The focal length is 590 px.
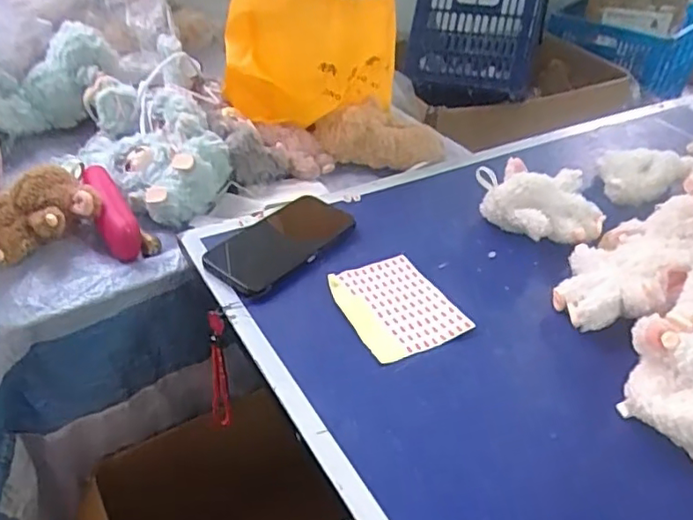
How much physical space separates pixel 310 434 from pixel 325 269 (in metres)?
0.193

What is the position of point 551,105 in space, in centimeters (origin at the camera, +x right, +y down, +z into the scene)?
(54.1, -40.9, 160.6)

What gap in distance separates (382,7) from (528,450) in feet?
1.631

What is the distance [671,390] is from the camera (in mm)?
467

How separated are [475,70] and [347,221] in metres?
1.213

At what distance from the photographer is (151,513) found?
709mm

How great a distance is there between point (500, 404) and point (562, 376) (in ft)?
0.236

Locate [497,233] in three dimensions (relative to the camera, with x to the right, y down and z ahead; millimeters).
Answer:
(170, -30, 686)

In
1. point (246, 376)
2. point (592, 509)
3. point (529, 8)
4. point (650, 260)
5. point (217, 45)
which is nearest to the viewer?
point (592, 509)

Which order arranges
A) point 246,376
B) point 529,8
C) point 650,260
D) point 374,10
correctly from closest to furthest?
point 650,260, point 374,10, point 246,376, point 529,8

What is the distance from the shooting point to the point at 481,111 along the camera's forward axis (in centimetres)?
158.0

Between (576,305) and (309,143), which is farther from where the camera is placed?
(309,143)

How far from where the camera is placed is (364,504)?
0.412 meters

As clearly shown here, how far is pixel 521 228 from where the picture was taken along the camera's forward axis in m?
0.653

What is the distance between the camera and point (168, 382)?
0.696 metres

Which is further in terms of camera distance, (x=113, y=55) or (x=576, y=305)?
(x=113, y=55)

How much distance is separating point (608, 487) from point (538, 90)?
5.095 ft

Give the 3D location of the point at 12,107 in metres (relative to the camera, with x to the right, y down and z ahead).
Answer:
(-0.424, -0.194, 0.734)

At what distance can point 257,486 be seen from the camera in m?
0.707

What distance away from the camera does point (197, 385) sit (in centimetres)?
72.5

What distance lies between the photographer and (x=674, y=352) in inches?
18.07

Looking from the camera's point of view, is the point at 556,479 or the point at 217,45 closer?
the point at 556,479

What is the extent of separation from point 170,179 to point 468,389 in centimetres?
39.7
